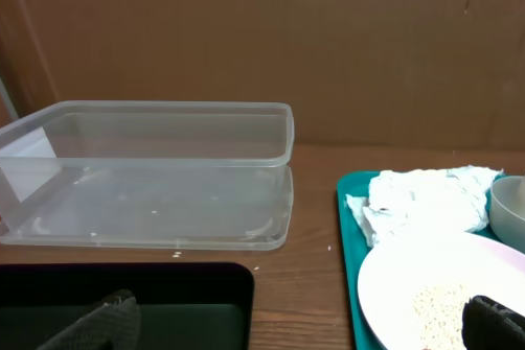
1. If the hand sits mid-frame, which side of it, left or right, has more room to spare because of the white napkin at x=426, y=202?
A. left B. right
A.
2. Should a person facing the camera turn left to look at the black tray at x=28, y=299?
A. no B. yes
A.
